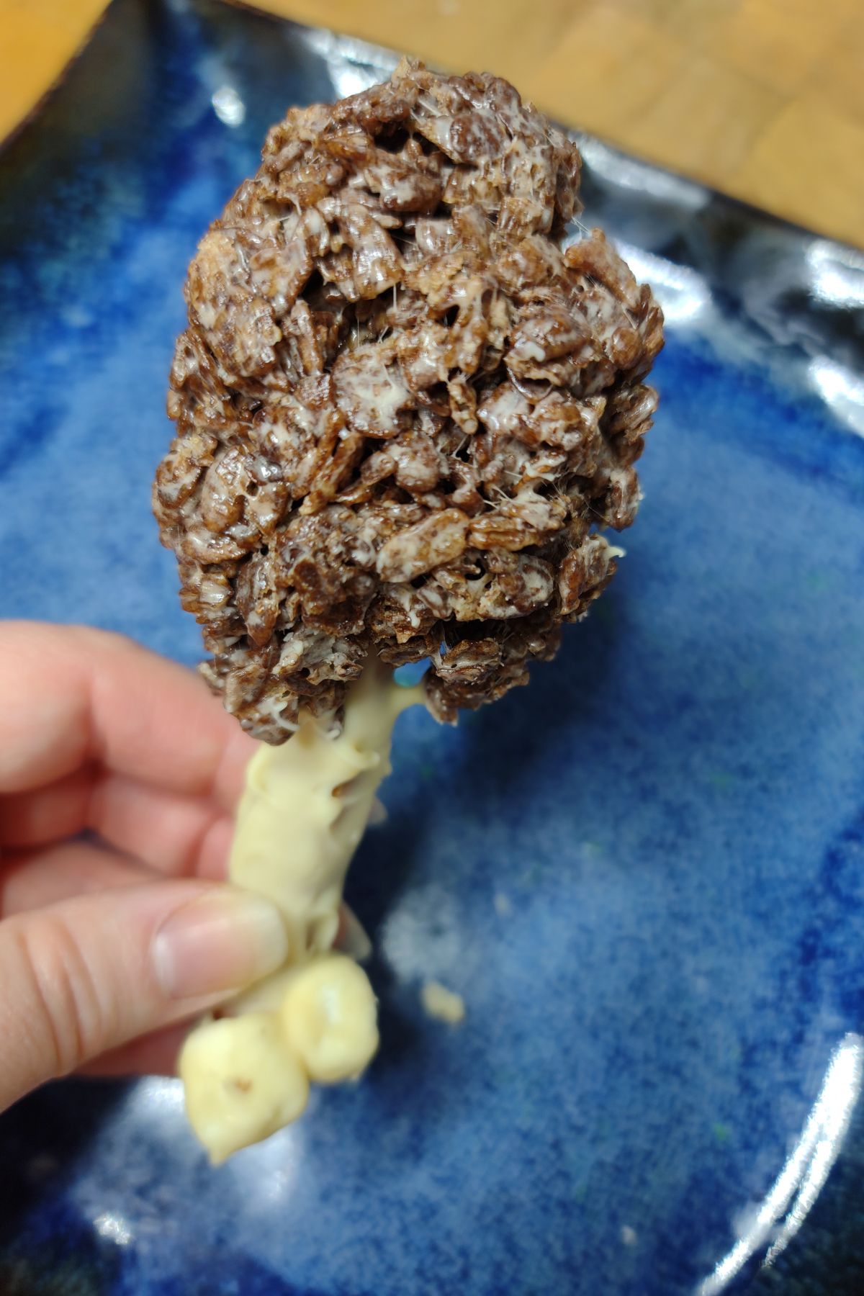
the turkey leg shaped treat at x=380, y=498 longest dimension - 11.6 centimeters.
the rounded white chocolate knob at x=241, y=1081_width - 1.8 centimeters.
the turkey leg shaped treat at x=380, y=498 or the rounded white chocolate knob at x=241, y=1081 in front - The turkey leg shaped treat.
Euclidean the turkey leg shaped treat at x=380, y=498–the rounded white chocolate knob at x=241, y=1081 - 8.8 centimeters.
